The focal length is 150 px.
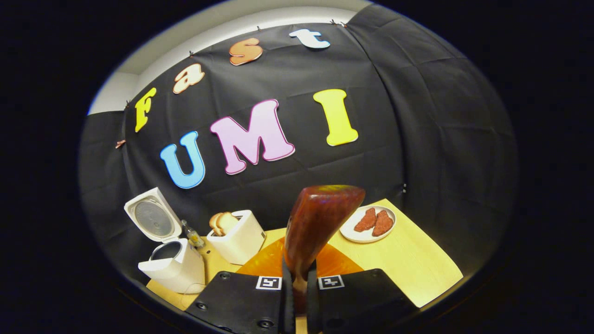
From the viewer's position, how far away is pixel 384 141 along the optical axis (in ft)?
2.170

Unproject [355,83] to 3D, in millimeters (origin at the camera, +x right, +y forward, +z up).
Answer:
(295, 598, 507)

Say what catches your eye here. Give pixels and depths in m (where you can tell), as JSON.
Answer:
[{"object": "small bottle", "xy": [192, 237], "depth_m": 0.545}, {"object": "plate", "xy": [369, 225], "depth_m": 0.434}, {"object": "holder", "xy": [236, 239], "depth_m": 0.411}, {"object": "cooker", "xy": [174, 266]}, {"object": "spoon", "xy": [315, 228], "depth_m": 0.070}, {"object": "tabletop", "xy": [409, 259]}]

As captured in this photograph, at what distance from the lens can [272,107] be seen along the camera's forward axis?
2.042 feet

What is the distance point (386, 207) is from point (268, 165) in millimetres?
555

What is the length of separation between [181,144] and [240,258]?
73.9cm

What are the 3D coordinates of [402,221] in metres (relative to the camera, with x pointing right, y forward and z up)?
(0.354, 0.385, -0.197)

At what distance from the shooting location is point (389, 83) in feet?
1.855

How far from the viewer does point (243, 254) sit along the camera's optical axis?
0.413m

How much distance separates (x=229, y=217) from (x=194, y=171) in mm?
433

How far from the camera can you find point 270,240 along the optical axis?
55.7 centimetres

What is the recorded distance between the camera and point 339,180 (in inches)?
27.45

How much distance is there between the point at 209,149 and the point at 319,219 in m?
0.764

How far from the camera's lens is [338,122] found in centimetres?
64.1

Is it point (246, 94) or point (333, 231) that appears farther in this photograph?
point (246, 94)

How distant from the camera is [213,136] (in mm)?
647

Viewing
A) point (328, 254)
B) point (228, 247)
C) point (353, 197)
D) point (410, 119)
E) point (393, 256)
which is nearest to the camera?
point (353, 197)

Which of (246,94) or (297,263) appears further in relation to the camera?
(246,94)
